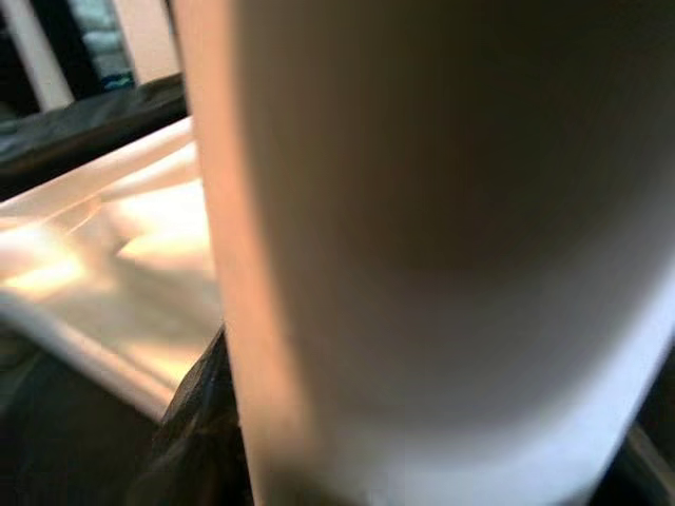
1. Judging from the image, how far is point (x=507, y=52) from the leg at (x=423, y=254) (meters)?
I get 0.020 m.
2. How far from the camera would you say the leg at (x=423, y=254) is (meters)?
0.043 m.
3. Find the distance between point (x=269, y=121) and the camera. (Unit: meters)
Approximately 0.039 m.
4. Where along the depth axis is point (x=407, y=61), counting from the camera (meters)?
Estimated at 0.035 m.
5. Estimate the distance from the camera to point (x=295, y=86). (Unit: meters)
Its depth is about 0.038 m.
